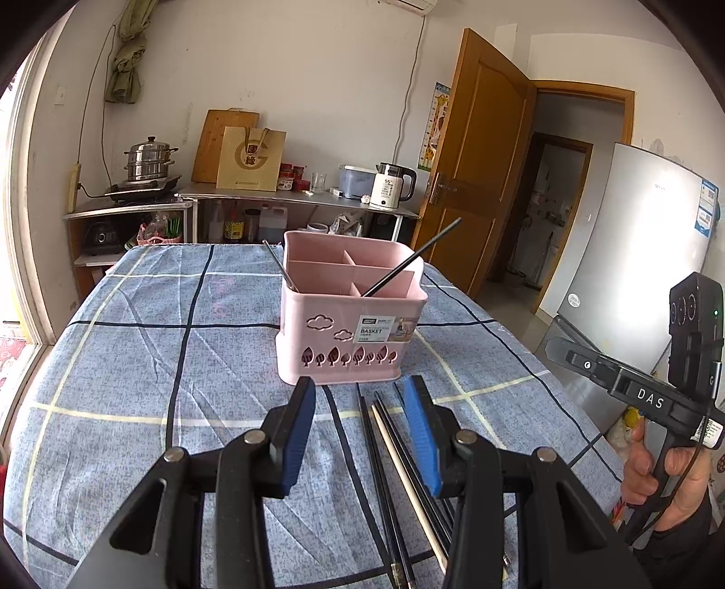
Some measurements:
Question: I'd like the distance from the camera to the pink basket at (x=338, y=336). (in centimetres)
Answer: Depth: 27.4 centimetres.

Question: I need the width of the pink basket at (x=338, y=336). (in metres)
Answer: It measures about 0.140 metres.

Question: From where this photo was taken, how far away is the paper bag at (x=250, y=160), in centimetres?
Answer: I'd say 112.4 centimetres.

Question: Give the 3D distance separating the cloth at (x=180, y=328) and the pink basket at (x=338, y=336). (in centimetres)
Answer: Roughly 21.7 centimetres in a straight line.

